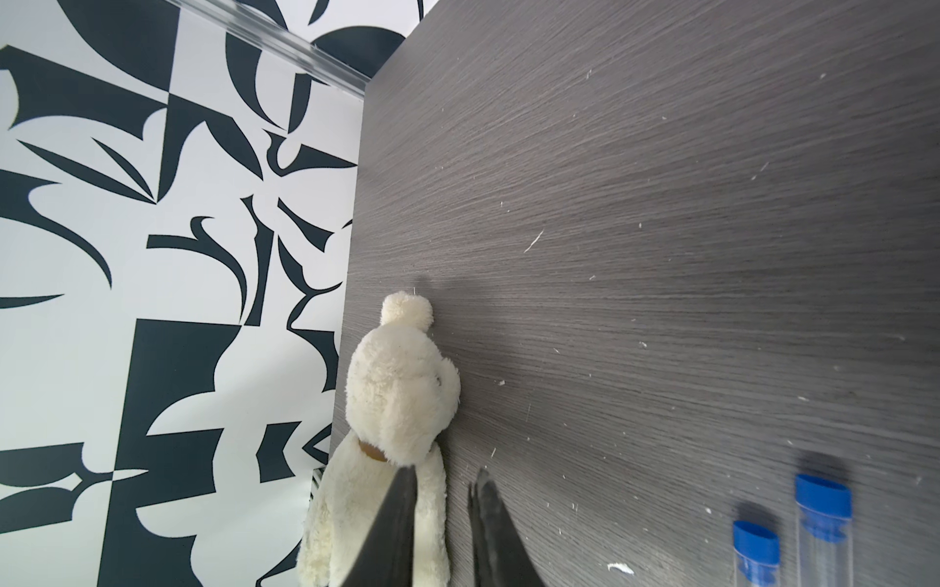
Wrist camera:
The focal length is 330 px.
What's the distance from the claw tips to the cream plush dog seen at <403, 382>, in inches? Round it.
7 inches.
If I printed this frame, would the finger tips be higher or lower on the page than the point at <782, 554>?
Higher.
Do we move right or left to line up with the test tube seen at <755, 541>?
Right.
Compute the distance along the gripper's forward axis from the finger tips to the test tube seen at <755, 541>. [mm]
24 millimeters.
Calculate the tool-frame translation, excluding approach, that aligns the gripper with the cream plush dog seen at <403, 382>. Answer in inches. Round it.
2 inches left, 3 inches down.
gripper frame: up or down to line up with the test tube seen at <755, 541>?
Down.
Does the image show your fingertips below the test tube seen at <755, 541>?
No.
